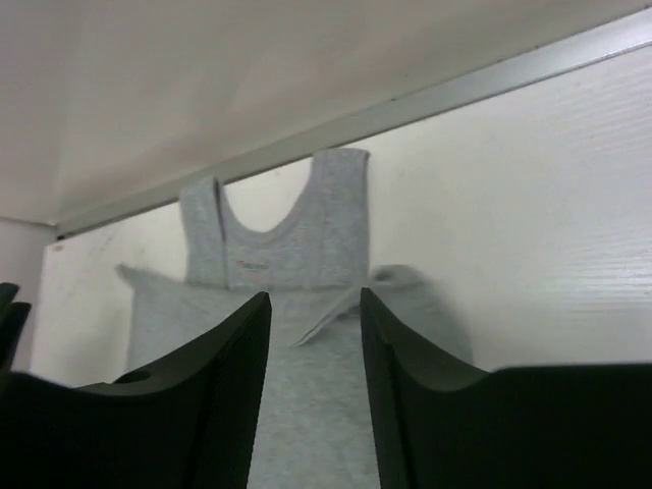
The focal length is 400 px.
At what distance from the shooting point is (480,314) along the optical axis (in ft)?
0.737

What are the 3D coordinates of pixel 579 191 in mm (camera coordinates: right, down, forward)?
(130, -29, 205)

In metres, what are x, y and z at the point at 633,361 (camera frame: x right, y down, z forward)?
(0.140, 0.052, 0.181)

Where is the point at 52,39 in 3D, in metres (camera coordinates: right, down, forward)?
(-0.160, -0.121, 0.230)

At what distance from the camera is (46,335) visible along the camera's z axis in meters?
0.585

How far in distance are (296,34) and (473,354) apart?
207mm

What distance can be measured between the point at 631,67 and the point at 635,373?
0.763ft

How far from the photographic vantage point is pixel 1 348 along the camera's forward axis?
33.0 centimetres

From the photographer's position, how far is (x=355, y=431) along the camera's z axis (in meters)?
0.260

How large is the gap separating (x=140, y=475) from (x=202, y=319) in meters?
0.331

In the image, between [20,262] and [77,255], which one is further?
[20,262]

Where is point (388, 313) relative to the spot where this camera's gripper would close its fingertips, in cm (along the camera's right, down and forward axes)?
(2.3, 0.0, -2.9)

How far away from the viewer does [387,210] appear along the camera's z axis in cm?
27.1

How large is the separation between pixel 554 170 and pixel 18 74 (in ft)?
1.109

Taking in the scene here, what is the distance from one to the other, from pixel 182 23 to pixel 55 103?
14.9 cm

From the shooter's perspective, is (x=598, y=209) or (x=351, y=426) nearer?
(x=598, y=209)

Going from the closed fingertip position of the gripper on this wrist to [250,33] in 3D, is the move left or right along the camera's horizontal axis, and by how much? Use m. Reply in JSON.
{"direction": "left", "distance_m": 0.039}

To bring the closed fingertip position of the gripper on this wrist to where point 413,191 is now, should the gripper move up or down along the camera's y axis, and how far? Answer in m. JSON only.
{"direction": "up", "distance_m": 0.056}

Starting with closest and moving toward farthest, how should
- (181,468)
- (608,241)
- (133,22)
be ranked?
(181,468) → (608,241) → (133,22)

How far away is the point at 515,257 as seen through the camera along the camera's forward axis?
21.8 cm

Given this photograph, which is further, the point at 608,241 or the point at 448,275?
the point at 448,275

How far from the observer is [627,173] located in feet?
0.635

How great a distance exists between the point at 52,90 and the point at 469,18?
11.02 inches

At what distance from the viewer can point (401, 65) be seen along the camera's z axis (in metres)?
0.258

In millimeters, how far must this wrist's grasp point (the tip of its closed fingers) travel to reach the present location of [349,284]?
132

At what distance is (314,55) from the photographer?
0.247 meters

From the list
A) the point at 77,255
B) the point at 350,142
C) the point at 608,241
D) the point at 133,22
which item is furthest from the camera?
the point at 77,255
